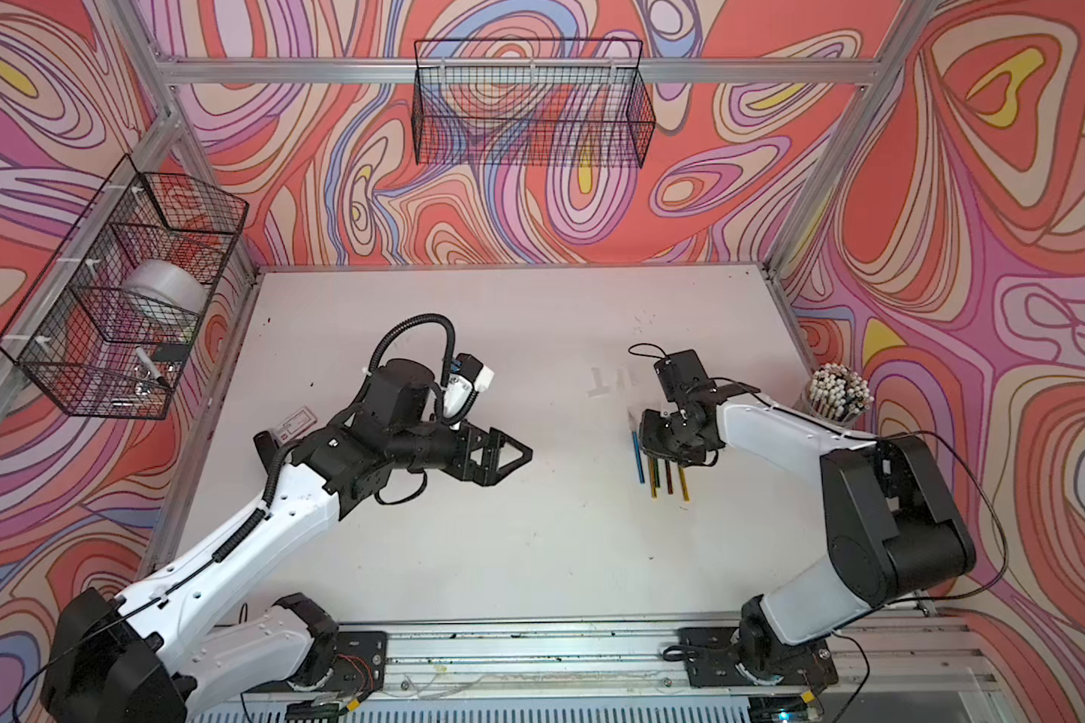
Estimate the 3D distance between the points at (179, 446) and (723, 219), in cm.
116.7
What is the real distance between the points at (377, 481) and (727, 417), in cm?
41.0
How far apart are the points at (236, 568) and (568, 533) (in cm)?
54.9
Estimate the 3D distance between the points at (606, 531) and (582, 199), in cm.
64.7
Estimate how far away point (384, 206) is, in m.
1.15
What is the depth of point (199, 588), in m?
0.43
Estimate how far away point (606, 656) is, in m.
0.77
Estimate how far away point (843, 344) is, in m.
1.03
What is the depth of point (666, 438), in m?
0.82
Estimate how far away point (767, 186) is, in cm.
111.7
